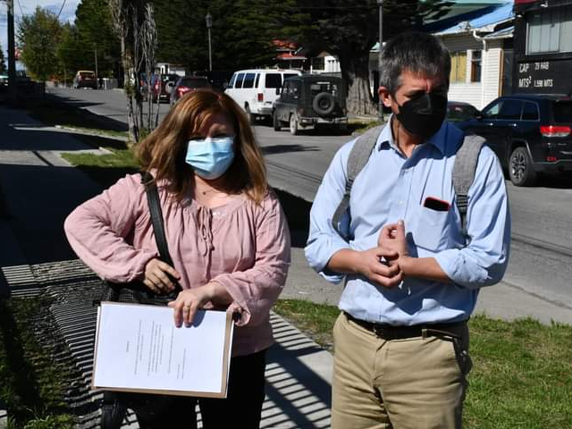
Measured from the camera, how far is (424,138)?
8.55 ft

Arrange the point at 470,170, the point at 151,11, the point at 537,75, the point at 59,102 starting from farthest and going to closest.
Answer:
the point at 59,102, the point at 537,75, the point at 151,11, the point at 470,170

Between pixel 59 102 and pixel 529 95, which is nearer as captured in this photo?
pixel 529 95

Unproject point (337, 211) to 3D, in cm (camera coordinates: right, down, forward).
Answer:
(17, -1, 273)

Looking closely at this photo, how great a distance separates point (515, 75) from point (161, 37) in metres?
36.3

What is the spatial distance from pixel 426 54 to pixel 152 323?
48.0 inches

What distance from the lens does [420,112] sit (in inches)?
99.9

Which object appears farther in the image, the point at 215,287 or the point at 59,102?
the point at 59,102

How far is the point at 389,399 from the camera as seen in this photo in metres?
2.64

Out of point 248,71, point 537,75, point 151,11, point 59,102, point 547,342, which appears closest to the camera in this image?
point 547,342

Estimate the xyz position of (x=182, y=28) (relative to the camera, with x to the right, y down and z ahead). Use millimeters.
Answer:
(-7028, -12688, 55602)

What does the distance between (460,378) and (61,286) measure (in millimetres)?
5216

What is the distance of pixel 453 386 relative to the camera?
2603mm

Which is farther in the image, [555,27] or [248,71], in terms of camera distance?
[248,71]

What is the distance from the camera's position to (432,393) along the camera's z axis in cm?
258

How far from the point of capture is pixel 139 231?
2.84m

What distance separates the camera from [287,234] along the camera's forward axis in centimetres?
290

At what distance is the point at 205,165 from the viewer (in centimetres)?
285

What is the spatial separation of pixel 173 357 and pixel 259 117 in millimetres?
29531

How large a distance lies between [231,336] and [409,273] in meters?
0.62

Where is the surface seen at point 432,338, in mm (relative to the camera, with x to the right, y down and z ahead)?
(462, 392, 2580)

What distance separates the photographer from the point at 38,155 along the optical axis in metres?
16.8

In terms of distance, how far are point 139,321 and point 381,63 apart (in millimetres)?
1140
